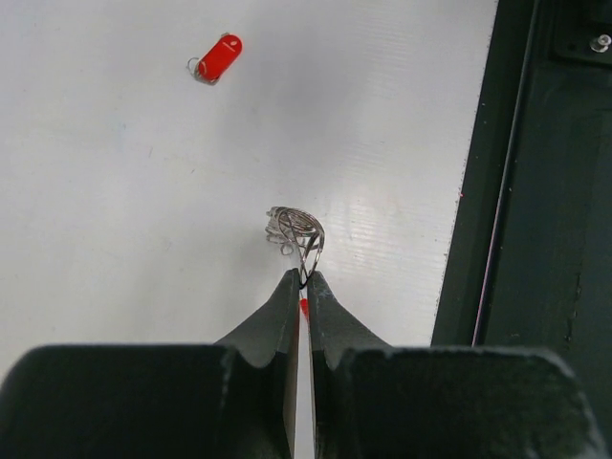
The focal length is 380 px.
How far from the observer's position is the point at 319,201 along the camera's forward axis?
31.3cm

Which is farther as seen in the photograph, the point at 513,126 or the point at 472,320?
the point at 513,126

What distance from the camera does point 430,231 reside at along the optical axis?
0.999 feet

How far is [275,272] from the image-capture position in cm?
30.7

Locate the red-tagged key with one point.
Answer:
(215, 57)

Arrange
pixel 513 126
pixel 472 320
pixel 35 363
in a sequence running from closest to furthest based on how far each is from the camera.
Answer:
pixel 35 363
pixel 472 320
pixel 513 126

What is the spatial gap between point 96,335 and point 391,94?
0.32 meters

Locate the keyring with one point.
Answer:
[297, 229]

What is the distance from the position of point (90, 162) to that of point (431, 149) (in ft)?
0.98

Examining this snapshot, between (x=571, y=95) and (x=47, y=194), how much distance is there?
0.46m

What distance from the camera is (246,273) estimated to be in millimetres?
308

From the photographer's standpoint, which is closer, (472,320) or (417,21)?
(472,320)

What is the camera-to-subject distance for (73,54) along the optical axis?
0.35 meters

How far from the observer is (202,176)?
1.058 ft

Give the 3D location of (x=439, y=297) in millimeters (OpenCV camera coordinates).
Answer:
(104, 50, 297)

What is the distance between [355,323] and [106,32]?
389 millimetres

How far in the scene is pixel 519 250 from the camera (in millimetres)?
296

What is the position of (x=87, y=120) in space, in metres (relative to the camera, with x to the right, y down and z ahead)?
(-0.200, -0.104, 0.337)

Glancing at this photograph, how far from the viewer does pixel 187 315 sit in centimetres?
30.6

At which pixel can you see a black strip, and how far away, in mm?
(535, 191), 303 mm
